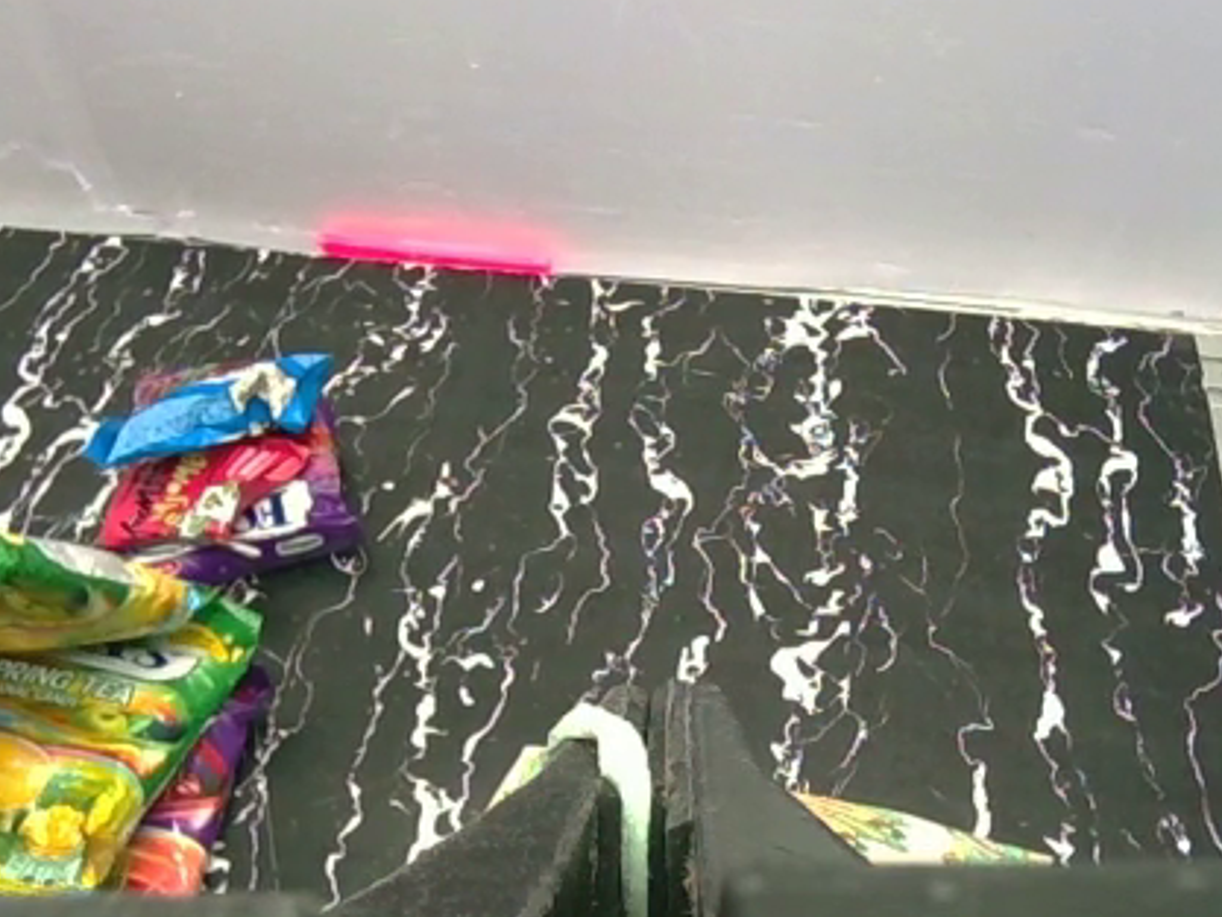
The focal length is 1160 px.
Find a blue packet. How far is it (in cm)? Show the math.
Pixel: (256, 399)
Edge pixels: (94, 431), (321, 388)
Size in the image = √((321 - 94)² + (431 - 388)²) = 231 px
Physical size ≈ 11.4 cm
Distance from the camera = focal length × physical size / size in the image = 1160 × 11.4 / 231 = 57.2 cm
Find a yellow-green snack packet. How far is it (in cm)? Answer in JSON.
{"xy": [16, 783], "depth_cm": 45.7}
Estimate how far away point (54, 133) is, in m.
0.749
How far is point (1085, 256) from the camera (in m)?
0.736
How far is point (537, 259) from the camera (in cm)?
76.5
